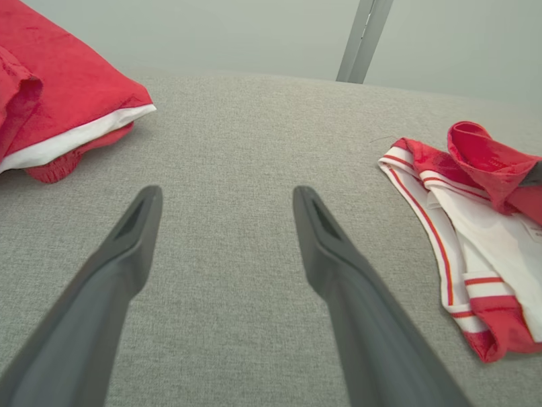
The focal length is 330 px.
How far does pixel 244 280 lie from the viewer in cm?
21.9

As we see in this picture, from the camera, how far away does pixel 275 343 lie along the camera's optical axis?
7.93 inches

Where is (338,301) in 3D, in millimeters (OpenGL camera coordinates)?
(15, -21, -78)

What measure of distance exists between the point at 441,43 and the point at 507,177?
716mm

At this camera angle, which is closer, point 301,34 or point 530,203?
point 530,203

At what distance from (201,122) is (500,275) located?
276 millimetres

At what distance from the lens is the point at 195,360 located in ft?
0.61

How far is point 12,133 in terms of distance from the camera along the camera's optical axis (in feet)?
0.64

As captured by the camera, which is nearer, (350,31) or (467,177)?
(467,177)

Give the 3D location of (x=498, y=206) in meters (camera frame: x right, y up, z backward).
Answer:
(0.171, -0.002, -0.276)

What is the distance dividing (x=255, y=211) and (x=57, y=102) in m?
0.17

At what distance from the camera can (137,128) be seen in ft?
1.01

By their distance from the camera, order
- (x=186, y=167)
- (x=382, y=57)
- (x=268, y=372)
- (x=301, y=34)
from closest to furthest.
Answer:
(x=268, y=372) < (x=186, y=167) < (x=301, y=34) < (x=382, y=57)

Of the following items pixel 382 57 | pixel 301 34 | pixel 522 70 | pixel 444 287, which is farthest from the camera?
pixel 522 70

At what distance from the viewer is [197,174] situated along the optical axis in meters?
0.27

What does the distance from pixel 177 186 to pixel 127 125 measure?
0.263ft

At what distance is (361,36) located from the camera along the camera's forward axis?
0.79m

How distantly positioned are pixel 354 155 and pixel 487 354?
0.616 feet

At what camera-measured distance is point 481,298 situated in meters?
0.23

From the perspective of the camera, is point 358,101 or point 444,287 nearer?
point 444,287

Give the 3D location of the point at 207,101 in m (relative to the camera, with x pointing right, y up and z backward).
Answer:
(-0.074, 0.120, -0.376)

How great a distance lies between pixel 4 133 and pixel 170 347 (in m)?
0.18

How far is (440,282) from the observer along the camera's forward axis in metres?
0.25
